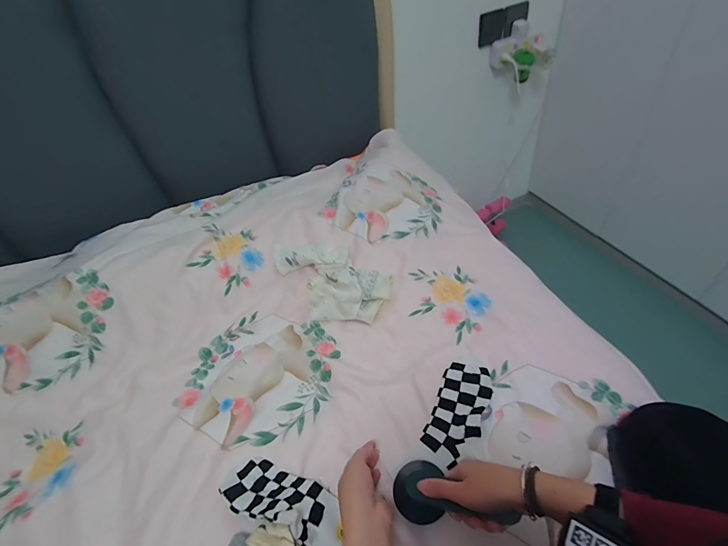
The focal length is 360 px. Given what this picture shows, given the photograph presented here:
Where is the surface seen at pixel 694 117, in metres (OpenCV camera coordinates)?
(0.891, -0.418, 0.949)

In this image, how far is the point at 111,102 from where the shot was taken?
838mm

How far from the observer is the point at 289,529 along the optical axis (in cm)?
42.1

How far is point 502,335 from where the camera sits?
0.61 metres

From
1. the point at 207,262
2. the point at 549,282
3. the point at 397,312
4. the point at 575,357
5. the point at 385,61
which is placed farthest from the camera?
the point at 549,282

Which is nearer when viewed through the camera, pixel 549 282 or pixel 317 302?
pixel 317 302

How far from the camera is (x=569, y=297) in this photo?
5.614ft

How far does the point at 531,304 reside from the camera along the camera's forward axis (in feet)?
2.12

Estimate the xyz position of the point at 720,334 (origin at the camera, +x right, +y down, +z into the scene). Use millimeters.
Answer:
(1233, 216, 1185)

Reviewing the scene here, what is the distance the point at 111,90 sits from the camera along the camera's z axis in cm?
82.4

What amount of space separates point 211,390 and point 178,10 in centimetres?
79.2

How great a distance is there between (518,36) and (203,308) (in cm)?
120.2

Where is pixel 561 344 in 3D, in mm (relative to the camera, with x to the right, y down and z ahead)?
(330, 120, 583)

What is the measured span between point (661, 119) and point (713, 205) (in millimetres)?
299

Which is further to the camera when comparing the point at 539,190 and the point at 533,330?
the point at 539,190

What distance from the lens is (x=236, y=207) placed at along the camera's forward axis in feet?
2.88

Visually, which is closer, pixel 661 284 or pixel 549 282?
pixel 661 284

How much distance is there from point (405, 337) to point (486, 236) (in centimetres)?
30.9

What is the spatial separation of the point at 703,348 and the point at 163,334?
1734 mm

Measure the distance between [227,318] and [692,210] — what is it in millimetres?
1403

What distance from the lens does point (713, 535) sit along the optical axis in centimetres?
30.0

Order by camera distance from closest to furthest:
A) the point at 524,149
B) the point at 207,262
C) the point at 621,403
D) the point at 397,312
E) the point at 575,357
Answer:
the point at 621,403, the point at 575,357, the point at 397,312, the point at 207,262, the point at 524,149

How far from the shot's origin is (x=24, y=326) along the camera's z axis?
68.2 cm
